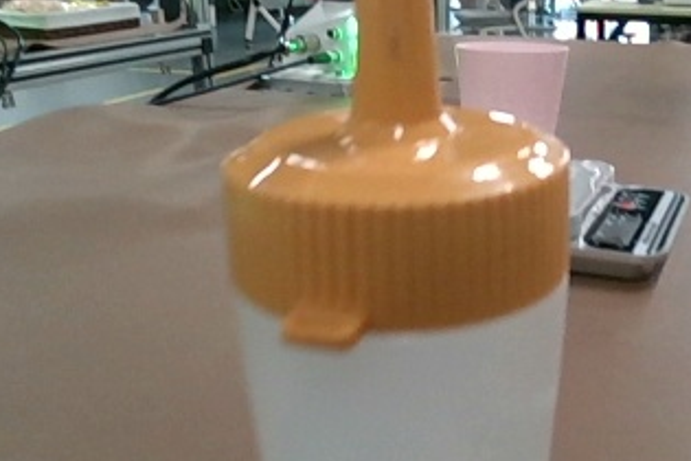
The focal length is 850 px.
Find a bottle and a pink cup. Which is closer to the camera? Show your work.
Bottle: at (400, 225), depth: about 11.4 cm
Pink cup: at (514, 77), depth: about 54.3 cm
Depths: 11.4 < 54.3
Closer to the camera: bottle
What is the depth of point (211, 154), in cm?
78.2
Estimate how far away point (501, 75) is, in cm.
54.3
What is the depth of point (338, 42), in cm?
110.9
